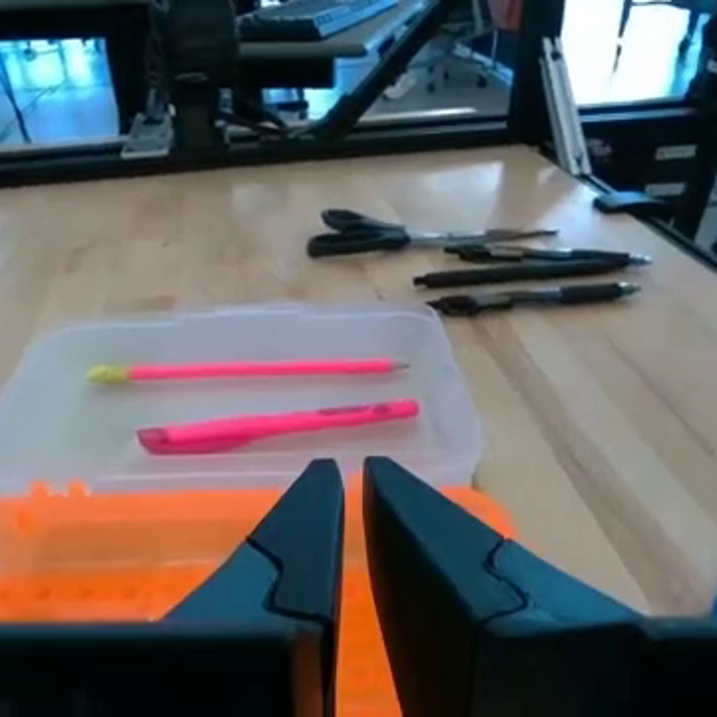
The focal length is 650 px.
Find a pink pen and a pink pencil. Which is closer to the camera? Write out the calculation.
Pink pen: at (208, 437), depth ≈ 30.7 cm
Pink pencil: at (327, 367), depth ≈ 36.2 cm
Depths: 30.7 < 36.2
Closer to the camera: pink pen
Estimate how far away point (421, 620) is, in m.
0.07
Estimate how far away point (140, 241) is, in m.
0.54
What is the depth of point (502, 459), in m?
0.30
